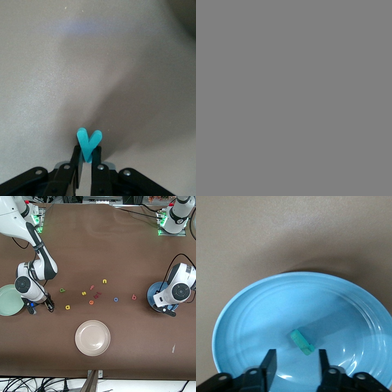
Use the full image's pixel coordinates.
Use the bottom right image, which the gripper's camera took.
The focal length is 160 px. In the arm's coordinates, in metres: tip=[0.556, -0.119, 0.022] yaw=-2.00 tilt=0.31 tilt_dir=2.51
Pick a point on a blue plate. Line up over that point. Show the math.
Blue plate: pixel (256, 312)
Going straight down, the gripper lands at: (298, 348)
Gap right in the picture ≈ -0.046 m
Gap up in the picture ≈ 0.040 m
Picture right, in the arm's axes = (cos(yaw), sin(yaw)) = (cos(-2.00), sin(-2.00)) = (-0.416, -0.909)
Picture up, in the arm's axes = (-sin(yaw), cos(yaw)) = (0.909, -0.416)
Move = gap right × picture right + gap up × picture up = -0.046 × (-0.416, -0.909) + 0.040 × (0.909, -0.416) = (0.055, 0.025) m
Target = tip + move = (0.556, -0.119) + (0.055, 0.025) = (0.611, -0.094) m
Distance to move = √(0.055² + 0.025²) = 0.060 m
Lined up already (within 0.02 m)? 0.060 ≥ 0.02, so no
